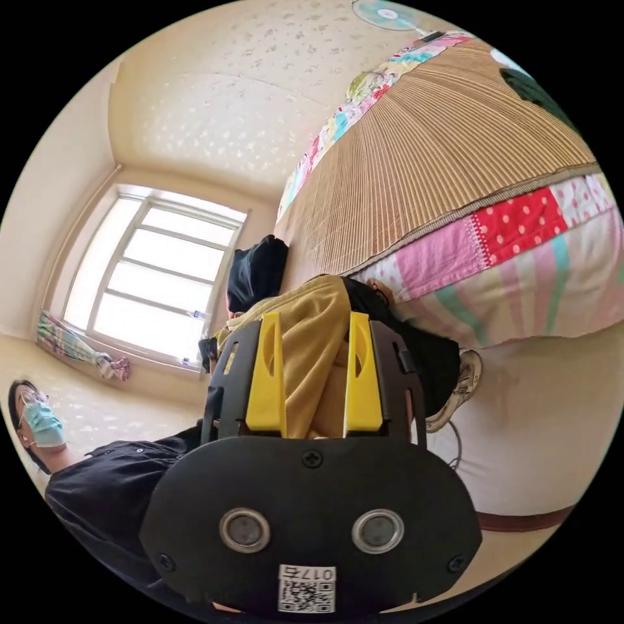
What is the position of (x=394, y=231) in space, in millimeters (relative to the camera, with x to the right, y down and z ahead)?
(111, -117, 217)

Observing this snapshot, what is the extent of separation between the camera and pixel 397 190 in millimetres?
225

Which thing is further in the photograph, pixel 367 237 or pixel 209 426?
pixel 367 237

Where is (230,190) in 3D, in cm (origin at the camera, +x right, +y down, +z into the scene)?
(-90.1, -140.4, 159.9)

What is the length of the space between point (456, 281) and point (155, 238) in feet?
7.589

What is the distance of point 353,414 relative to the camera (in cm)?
6.2

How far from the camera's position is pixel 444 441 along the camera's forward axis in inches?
18.36

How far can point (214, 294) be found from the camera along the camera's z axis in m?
1.565

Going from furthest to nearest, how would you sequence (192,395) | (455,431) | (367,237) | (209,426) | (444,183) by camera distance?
(192,395)
(455,431)
(367,237)
(444,183)
(209,426)

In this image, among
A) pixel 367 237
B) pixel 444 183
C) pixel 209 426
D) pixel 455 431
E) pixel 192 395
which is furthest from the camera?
pixel 192 395

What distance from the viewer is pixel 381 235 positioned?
24.1 centimetres

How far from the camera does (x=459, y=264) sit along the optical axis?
14.8 centimetres

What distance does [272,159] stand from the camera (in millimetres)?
1284

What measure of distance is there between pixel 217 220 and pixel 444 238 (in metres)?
2.149

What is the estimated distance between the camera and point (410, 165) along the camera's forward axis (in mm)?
205

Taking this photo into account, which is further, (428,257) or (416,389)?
(428,257)

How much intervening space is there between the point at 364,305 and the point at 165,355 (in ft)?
5.833

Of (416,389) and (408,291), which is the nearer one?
(416,389)

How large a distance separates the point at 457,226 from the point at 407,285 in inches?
3.77

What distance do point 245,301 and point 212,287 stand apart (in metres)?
1.193

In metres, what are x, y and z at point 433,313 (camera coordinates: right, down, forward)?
(0.171, -0.006, 0.226)

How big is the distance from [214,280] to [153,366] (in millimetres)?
972

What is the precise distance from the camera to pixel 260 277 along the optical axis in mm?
663
